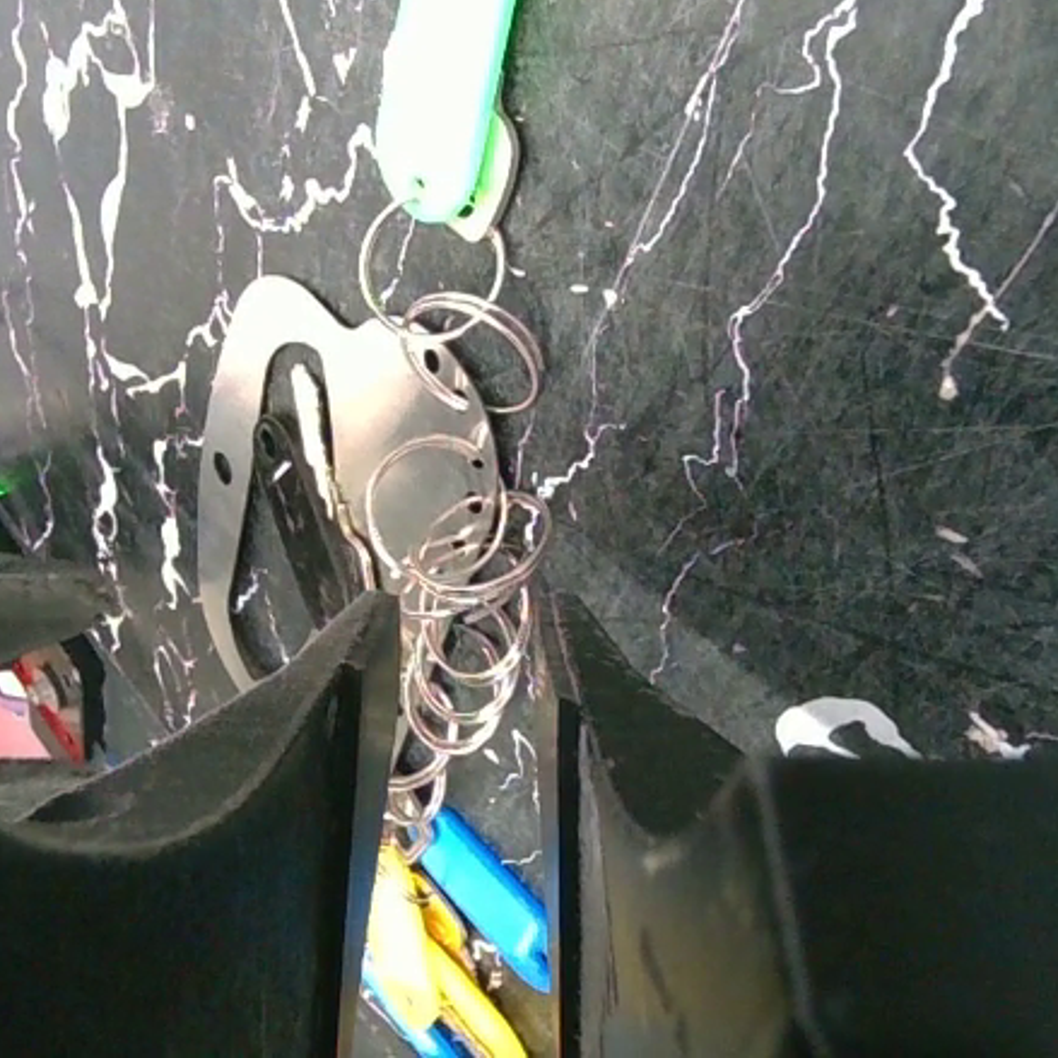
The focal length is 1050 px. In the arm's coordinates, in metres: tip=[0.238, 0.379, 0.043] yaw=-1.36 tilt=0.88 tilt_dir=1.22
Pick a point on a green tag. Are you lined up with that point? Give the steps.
Green tag: at (447, 143)
Where the gripper would land, going straight down: (580, 551)
Offset right in the image ≈ -0.020 m
Offset up in the image ≈ 0.060 m
Image right, in the arm's axes = (cos(yaw), sin(yaw)) = (cos(-1.36), sin(-1.36)) = (0.209, -0.978)
Image up, in the arm's axes = (-sin(yaw), cos(yaw)) = (0.978, 0.209)
Move = offset right × image right + offset up × image up = -0.020 × (0.209, -0.978) + 0.060 × (0.978, 0.209) = (0.054, 0.032) m
Target = tip + move = (0.238, 0.379) + (0.054, 0.032) = (0.292, 0.411) m
Distance to move = √(0.054² + 0.032²) = 0.063 m
Lined up (within 0.02 m)? 0.063 ≥ 0.02, so no
